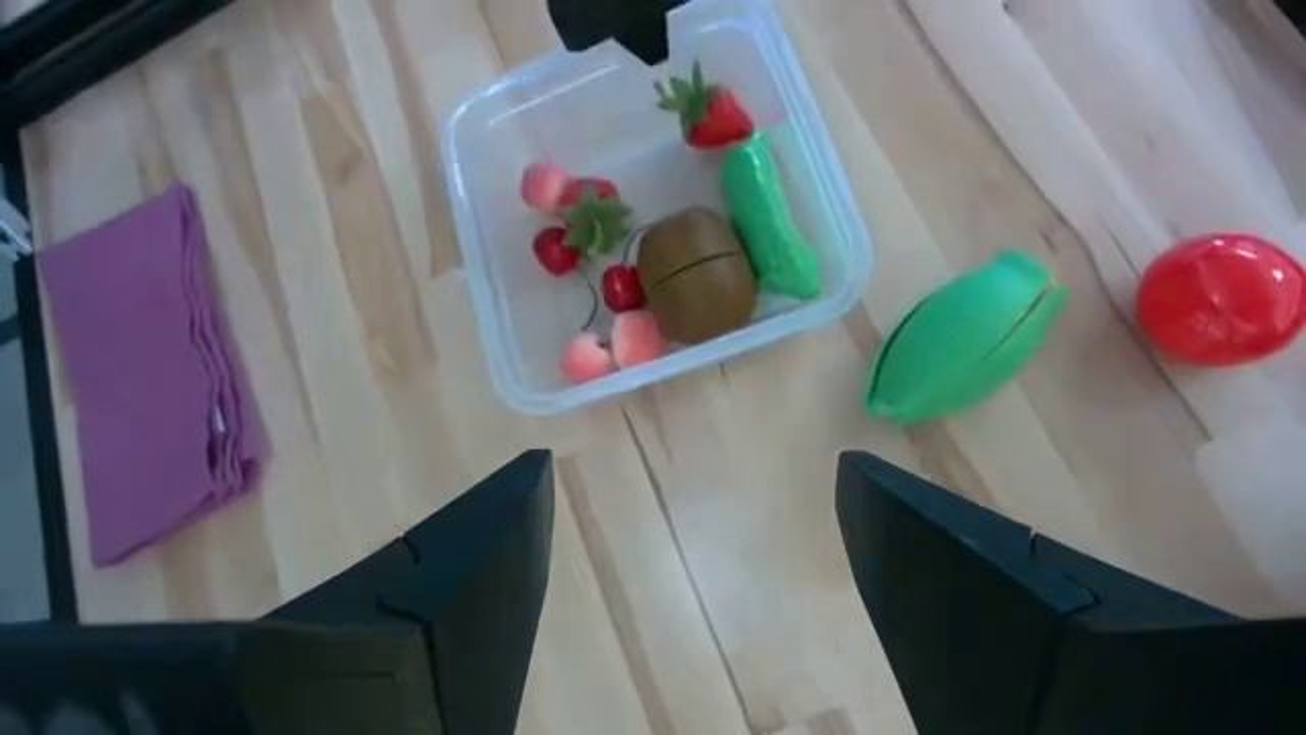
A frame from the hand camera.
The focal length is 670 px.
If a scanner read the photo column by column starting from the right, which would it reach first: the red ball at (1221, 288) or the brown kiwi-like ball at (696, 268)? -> The red ball.
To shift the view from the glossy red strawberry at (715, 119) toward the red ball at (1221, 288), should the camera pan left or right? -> Right.
